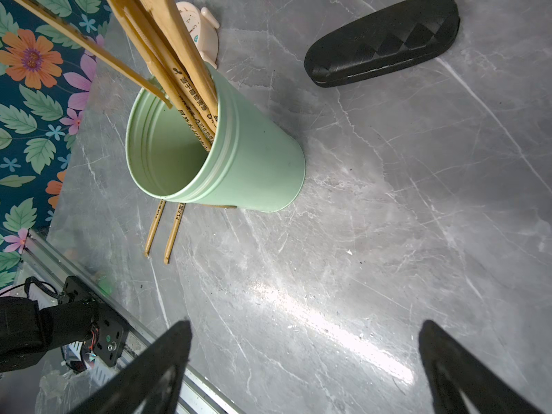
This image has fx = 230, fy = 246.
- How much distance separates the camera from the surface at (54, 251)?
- The depth is 559 millimetres.
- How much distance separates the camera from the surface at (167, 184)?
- The depth is 223 millimetres.
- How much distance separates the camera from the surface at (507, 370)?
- The depth is 191 millimetres.
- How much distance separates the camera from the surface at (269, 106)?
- The depth is 333 millimetres.
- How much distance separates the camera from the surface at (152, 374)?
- The depth is 84 millimetres.
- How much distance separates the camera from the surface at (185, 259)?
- The depth is 379 millimetres.
